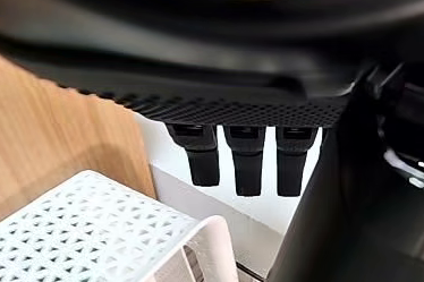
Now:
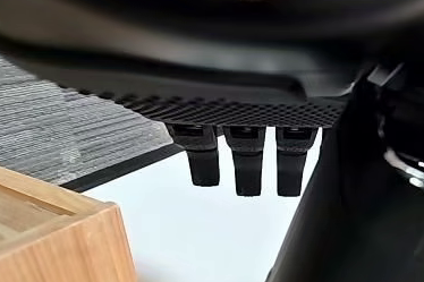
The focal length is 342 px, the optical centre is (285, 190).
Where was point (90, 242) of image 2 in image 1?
hidden
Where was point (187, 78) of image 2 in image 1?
on the gripper
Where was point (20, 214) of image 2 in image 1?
hidden
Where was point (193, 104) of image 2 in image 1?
on the gripper
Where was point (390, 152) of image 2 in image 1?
on the gripper
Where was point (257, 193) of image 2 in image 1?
on the gripper
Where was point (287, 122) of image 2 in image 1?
on the gripper
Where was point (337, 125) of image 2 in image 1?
on the gripper
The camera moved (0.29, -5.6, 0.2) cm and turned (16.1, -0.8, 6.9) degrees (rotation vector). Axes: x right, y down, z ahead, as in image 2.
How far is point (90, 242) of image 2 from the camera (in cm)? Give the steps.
Same point in image 1: hidden, so can't triangulate
Estimated depth ~ 26.9 cm
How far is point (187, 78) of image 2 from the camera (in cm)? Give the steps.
Same point in image 1: it moves with the camera, so can't triangulate
Estimated depth ~ 5.5 cm
